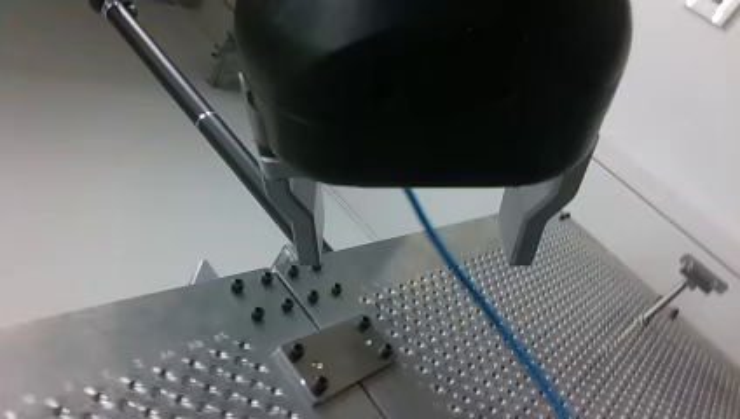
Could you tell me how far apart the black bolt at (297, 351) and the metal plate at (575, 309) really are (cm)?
45.6 cm
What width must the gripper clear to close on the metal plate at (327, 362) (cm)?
4.6 cm
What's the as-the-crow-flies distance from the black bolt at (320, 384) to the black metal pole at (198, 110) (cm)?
41.3 cm
